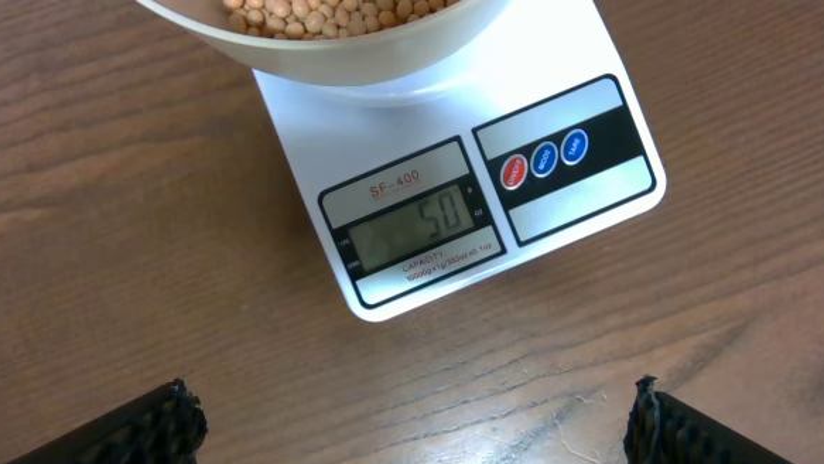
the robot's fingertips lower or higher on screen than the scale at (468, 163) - Lower.
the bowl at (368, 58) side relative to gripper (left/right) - Left.
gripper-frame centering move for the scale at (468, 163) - Right: 2.2 cm / up: 2.0 cm.
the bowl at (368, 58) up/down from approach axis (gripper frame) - Up: 6.5 cm.
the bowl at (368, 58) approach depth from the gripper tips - 7.0 cm.
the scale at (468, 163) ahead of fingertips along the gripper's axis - 12.5 cm.
